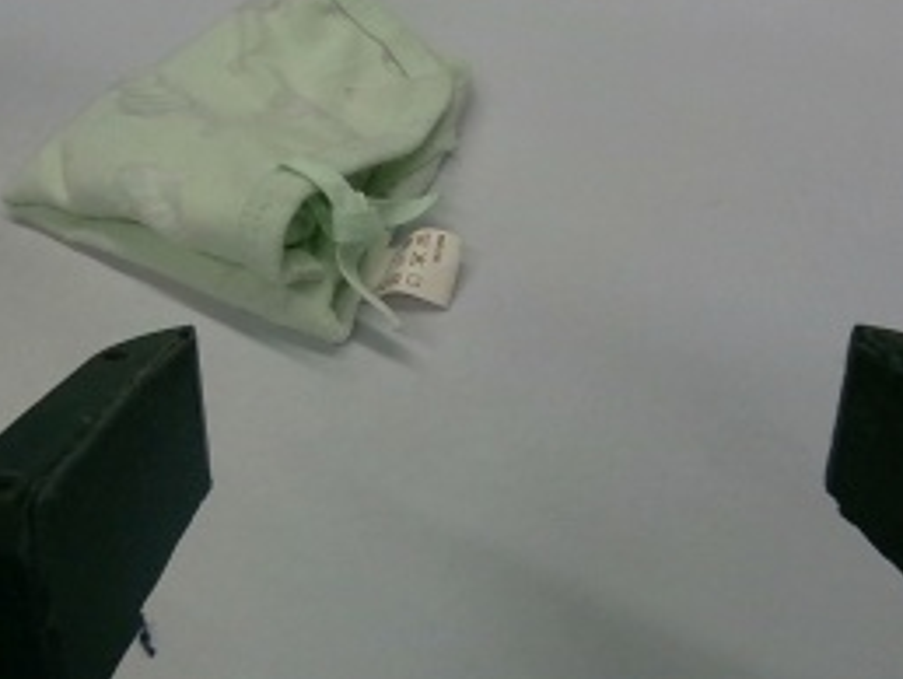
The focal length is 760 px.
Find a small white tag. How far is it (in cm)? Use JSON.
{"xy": [421, 267], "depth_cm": 19.1}
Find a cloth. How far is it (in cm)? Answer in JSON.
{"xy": [236, 173], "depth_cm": 17.7}
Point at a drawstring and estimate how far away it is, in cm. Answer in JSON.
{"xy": [362, 215], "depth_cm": 17.4}
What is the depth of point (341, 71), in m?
0.237
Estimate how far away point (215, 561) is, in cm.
14.4
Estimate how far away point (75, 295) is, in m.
0.193
